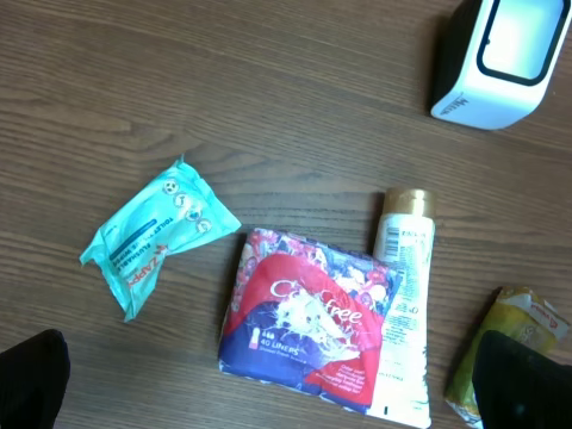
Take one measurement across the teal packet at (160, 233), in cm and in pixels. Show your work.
Physical span ~ 12.0 cm
Endpoints: (106, 280), (211, 190)
Span in the image = sqrt((211 - 106)**2 + (280 - 190)**2) = 138 px
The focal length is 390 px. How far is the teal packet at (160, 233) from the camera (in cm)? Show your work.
Distance = focal length * physical span / span in the image = 390 * 12.0 / 138 = 33.9 cm
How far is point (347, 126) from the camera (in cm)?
39.3
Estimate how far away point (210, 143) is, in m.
0.369
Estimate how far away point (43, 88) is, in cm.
35.0
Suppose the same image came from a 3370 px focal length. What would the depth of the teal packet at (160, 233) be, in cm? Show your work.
Distance = focal length * physical span / span in the image = 3370 * 12.0 / 138 = 293.0 cm
